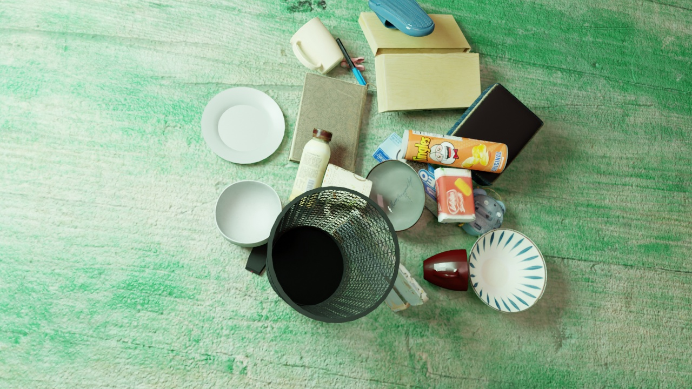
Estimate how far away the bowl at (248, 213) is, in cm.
98.8
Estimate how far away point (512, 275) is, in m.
1.027
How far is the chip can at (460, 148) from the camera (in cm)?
103.6
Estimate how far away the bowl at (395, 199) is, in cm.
104.8
